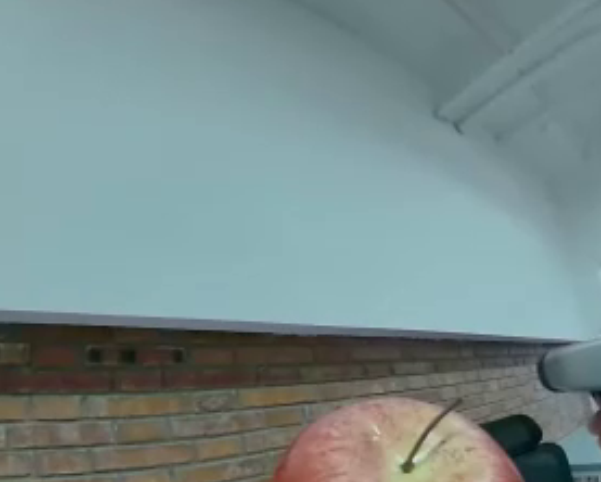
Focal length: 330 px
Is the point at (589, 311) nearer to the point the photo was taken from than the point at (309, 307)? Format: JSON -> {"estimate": false}
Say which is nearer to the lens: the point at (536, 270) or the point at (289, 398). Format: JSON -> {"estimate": "point at (289, 398)"}
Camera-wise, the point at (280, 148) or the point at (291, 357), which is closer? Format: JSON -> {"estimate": "point at (291, 357)"}
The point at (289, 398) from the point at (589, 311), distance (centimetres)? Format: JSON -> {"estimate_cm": 293.2}
